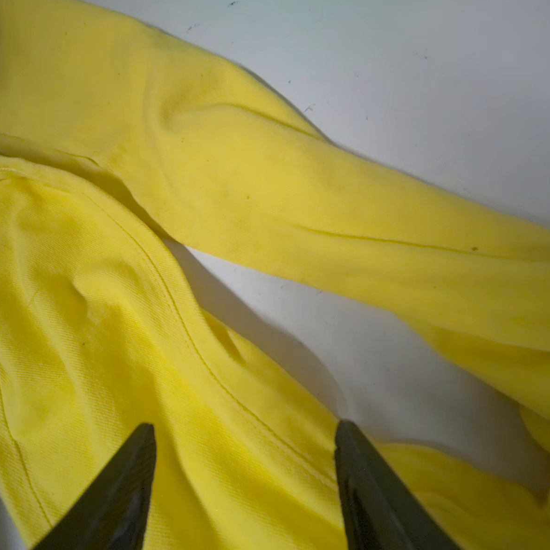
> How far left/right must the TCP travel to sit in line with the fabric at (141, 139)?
Left by 0.077 m.
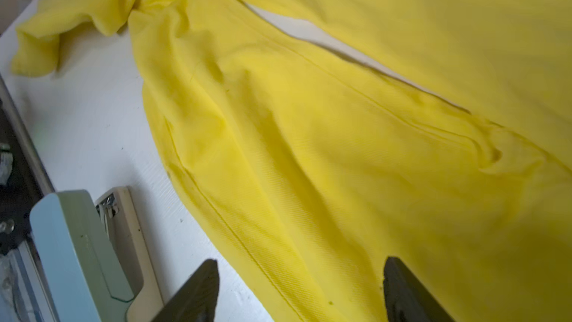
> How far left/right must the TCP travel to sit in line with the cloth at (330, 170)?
Right by 0.027 m.
